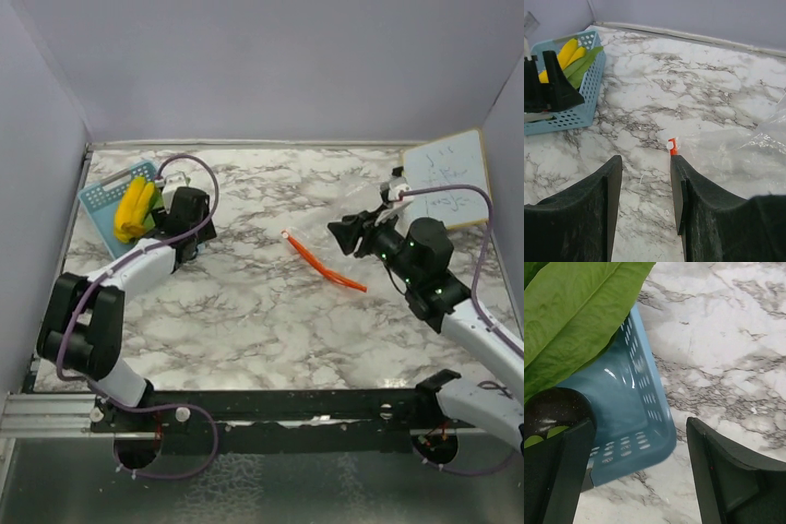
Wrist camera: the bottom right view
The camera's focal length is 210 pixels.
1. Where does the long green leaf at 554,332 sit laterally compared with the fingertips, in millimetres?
left 60 mm
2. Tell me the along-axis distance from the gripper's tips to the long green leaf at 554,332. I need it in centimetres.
5.0 cm
